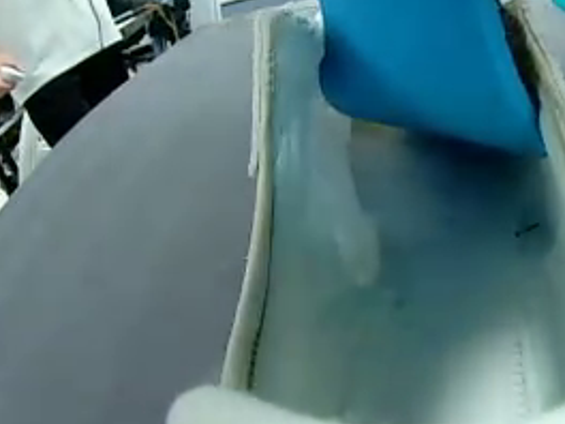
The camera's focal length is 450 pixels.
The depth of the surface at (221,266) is 22.8 cm.
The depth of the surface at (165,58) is 73.2 cm.
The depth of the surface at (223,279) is 21.9 cm.
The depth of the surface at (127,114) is 51.7 cm.
